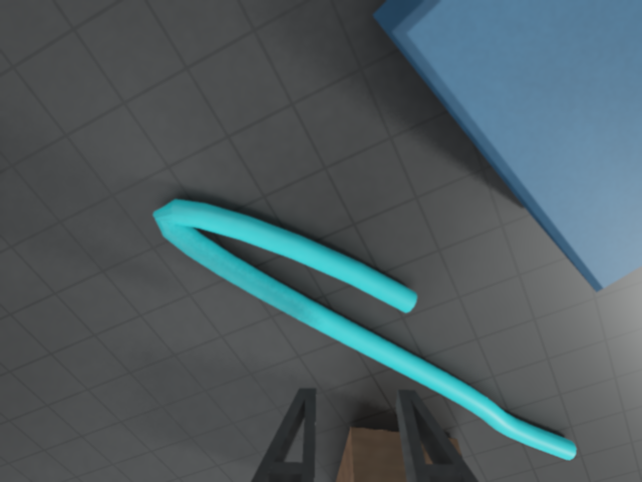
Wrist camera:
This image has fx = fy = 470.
Report the depth value at point (244, 452). In metres, please. Number only.
0.161
Report the depth value at point (242, 270). In metres, please. Number only.
0.118
Report the depth value at point (582, 334). In metres, please. Number only.
0.134
Report the depth value at point (304, 113). In metres, please. Number only.
0.103
